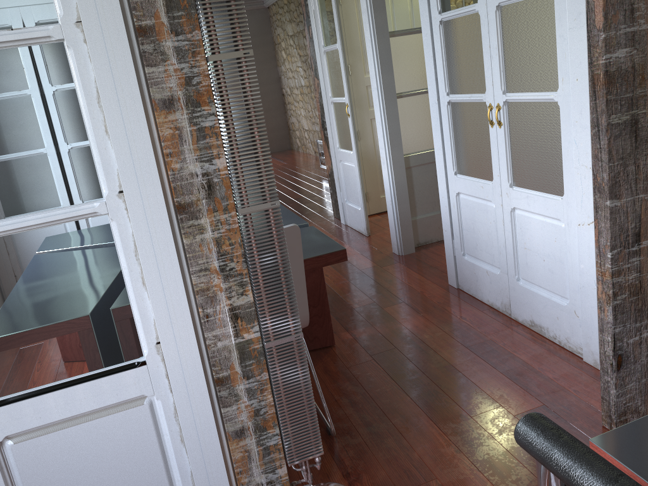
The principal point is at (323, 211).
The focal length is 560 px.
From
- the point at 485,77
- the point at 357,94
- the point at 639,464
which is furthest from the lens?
the point at 357,94

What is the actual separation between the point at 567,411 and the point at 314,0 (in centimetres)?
379

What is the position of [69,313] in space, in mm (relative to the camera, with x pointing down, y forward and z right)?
(265, 1457, -661)

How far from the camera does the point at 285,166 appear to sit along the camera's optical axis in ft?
30.6

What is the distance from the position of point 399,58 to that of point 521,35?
165 centimetres

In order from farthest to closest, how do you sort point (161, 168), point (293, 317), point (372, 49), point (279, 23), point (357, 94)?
point (279, 23) > point (357, 94) > point (372, 49) > point (293, 317) > point (161, 168)

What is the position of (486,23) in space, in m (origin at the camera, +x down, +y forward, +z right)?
(-0.88, 2.63, 0.77)

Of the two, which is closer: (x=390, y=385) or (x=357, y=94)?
(x=390, y=385)

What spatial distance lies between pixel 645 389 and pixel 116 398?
5.88 feet

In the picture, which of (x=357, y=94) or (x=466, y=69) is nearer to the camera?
(x=466, y=69)

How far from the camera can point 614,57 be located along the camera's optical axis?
1.71m

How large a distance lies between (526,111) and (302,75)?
298 inches

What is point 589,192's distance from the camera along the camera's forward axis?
2237 mm

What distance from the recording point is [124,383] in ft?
4.99

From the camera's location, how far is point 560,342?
8.65ft

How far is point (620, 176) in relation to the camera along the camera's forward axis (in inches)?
70.8

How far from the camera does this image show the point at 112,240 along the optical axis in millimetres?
1459

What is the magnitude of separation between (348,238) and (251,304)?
3303mm

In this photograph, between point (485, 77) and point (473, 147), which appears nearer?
point (485, 77)

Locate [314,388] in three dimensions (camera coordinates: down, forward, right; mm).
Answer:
(827, 2614, -46)

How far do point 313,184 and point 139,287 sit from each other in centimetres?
601

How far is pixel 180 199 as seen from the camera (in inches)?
57.4

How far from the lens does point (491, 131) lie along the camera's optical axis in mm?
2787
